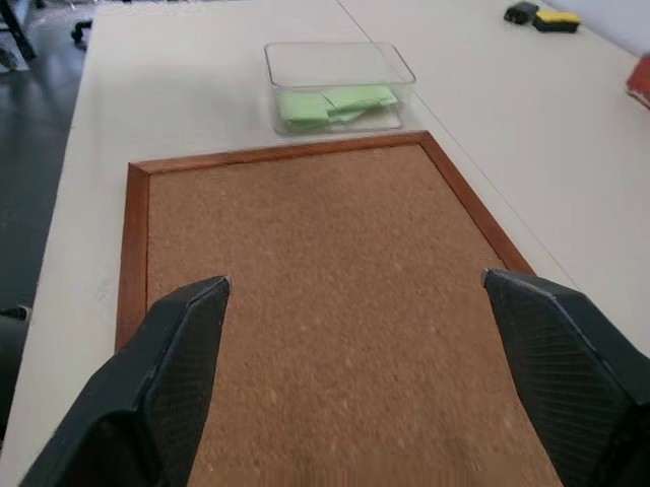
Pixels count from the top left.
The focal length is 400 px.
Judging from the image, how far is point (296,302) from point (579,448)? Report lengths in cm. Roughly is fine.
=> roughly 21 cm
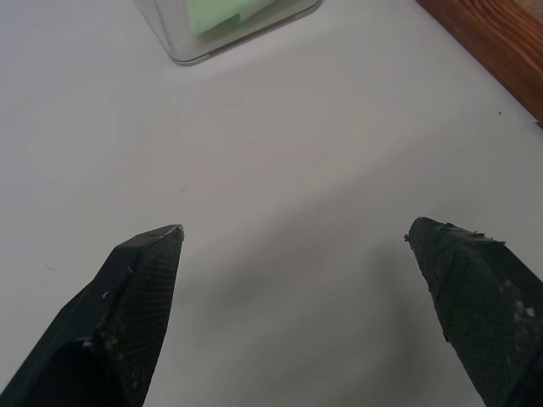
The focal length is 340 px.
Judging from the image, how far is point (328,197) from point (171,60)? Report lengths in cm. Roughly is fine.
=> roughly 12 cm
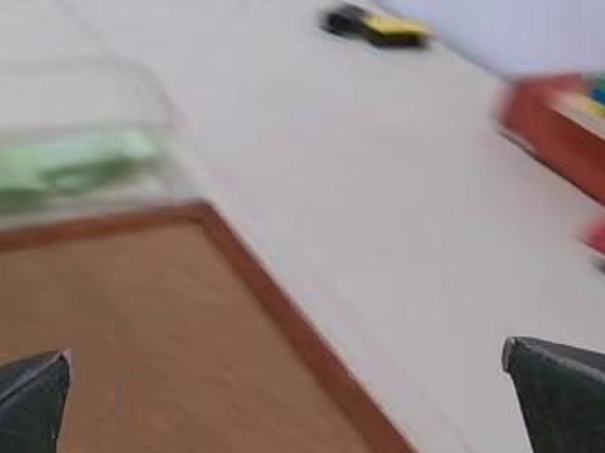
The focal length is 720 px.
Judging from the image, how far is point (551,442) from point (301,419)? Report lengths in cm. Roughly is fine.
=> roughly 23 cm
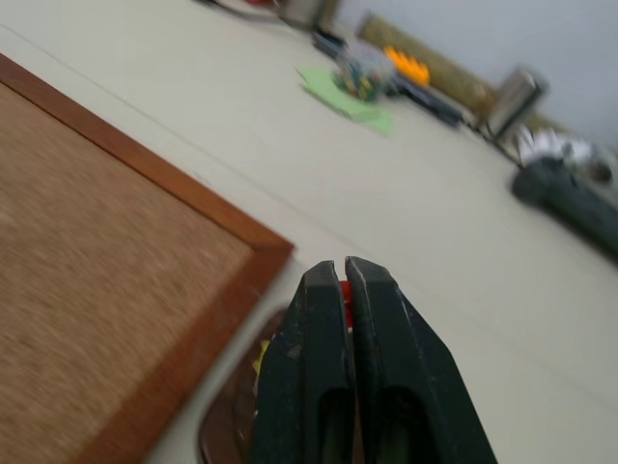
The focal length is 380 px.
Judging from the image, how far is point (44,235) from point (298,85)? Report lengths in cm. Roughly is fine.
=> roughly 31 cm
